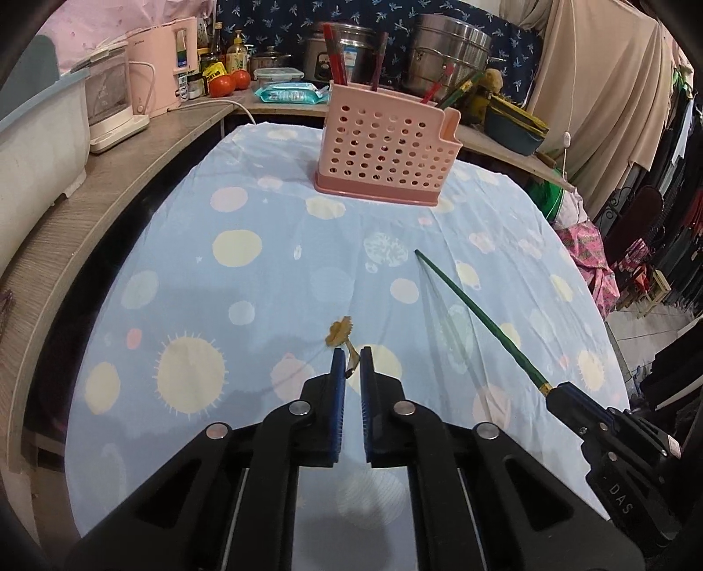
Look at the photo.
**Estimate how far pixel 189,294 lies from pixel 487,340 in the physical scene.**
28.8 cm

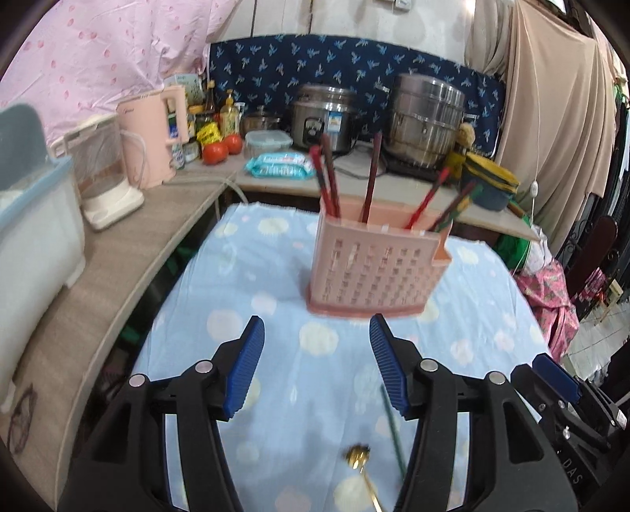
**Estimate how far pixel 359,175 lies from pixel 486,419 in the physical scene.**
73.8 cm

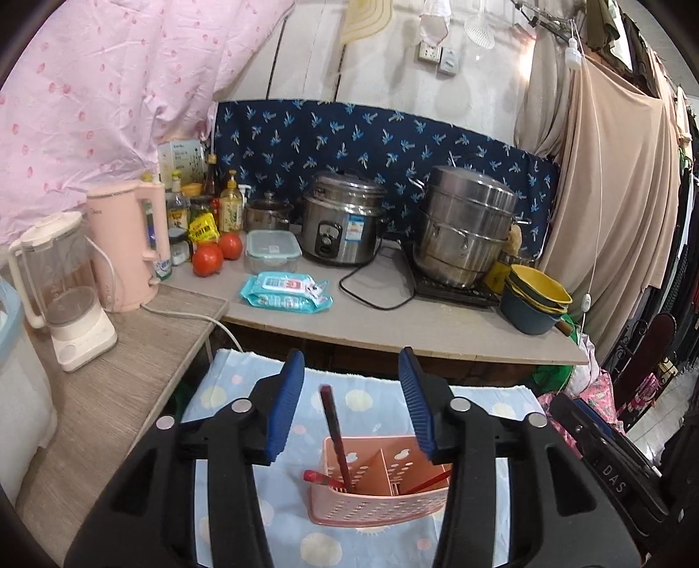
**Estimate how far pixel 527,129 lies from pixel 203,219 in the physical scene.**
132.9 cm

